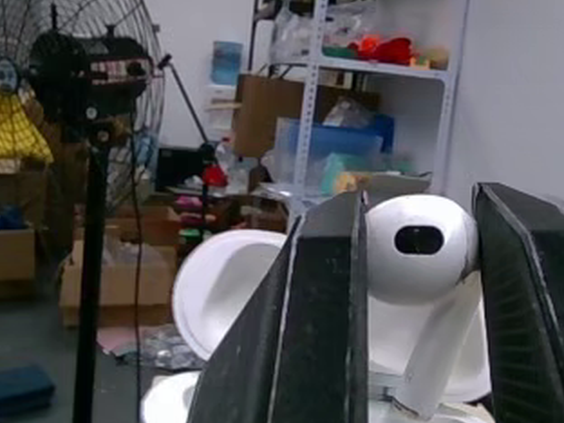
Is the spot at pixel 317,304 in excess of 0.1 metres from the lens?
Nope

How far apart are the spot at pixel 75,40 and the spot at pixel 451,299 in real space, point to point, in m?
1.188

Work out which of the spot at pixel 451,299 and the spot at pixel 320,217 is closer to the camera.
spot at pixel 320,217

how far away is the spot at pixel 252,311 from the spot at pixel 492,241
Use m.
0.033

Find the depth of the spot at pixel 317,263. Use m.
0.075

